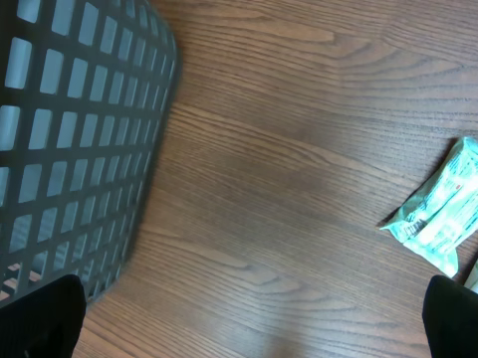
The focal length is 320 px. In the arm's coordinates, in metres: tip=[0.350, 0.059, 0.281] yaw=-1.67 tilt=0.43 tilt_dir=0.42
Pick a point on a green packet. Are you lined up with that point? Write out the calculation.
Green packet: at (473, 187)
Spot straight below the gripper: (303, 189)
Offset right in the picture ~ 0.163 m
Offset up in the picture ~ 0.012 m
Picture right, in the arm's axes = (cos(yaw), sin(yaw)) = (cos(-1.67), sin(-1.67)) = (-0.099, -0.995)
Picture up, in the arm's axes = (-sin(yaw), cos(yaw)) = (0.995, -0.099)
Move = offset right * picture right + offset up * picture up = 0.163 * (-0.099, -0.995) + 0.012 * (0.995, -0.099) = (-0.004, -0.163) m
New position = tip + move = (0.350, 0.059) + (-0.004, -0.163) = (0.346, -0.104) m
Distance to move = sqrt((-0.004)**2 + (-0.163)**2) = 0.163 m
Lined up (within 0.02 m)? 0.163 >= 0.02, so no
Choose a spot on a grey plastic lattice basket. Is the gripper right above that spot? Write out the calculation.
Grey plastic lattice basket: at (66, 64)
Spot straight below the gripper: (303, 189)
Offset right in the picture ~ -0.135 m
Offset up in the picture ~ 0.096 m
Picture right, in the arm's axes = (cos(yaw), sin(yaw)) = (cos(-1.67), sin(-1.67)) = (-0.099, -0.995)
Picture up, in the arm's axes = (-sin(yaw), cos(yaw)) = (0.995, -0.099)
Move = offset right * picture right + offset up * picture up = -0.135 * (-0.099, -0.995) + 0.096 * (0.995, -0.099) = (0.109, 0.125) m
New position = tip + move = (0.350, 0.059) + (0.109, 0.125) = (0.459, 0.184) m
Distance to move = sqrt(0.109**2 + 0.125**2) = 0.166 m
Lined up (within 0.02 m)? 0.166 >= 0.02, so no
